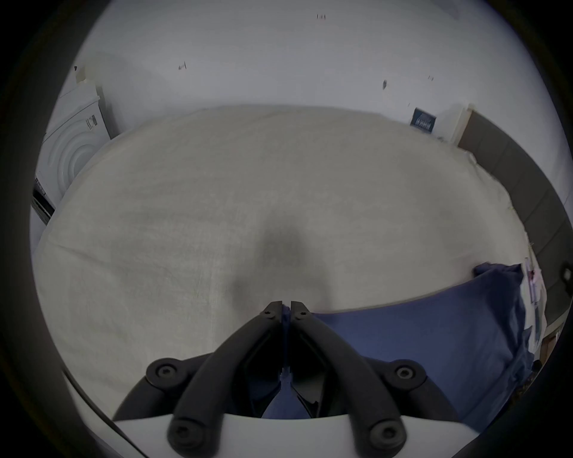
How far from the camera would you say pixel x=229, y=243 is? 17.1 cm
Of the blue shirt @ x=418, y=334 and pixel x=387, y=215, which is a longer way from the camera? pixel x=387, y=215
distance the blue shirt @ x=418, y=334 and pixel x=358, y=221 15.0 cm
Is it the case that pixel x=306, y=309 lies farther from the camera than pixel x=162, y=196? no
